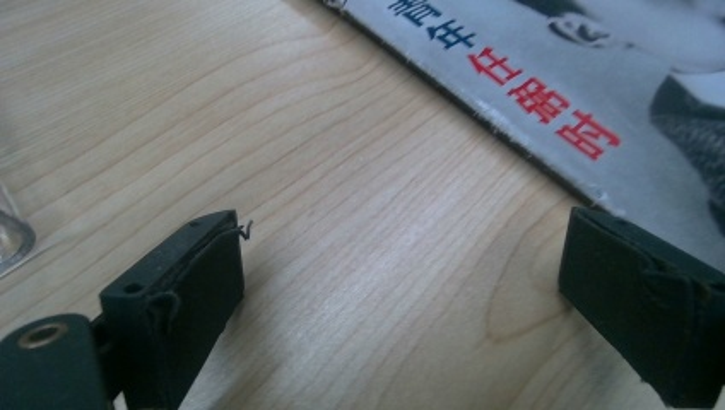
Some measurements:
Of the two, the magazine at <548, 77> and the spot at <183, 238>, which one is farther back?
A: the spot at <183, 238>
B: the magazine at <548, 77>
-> B
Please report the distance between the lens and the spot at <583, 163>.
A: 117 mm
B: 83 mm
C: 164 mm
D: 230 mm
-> A
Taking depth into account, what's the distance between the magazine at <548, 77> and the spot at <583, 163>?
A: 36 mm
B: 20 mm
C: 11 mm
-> A
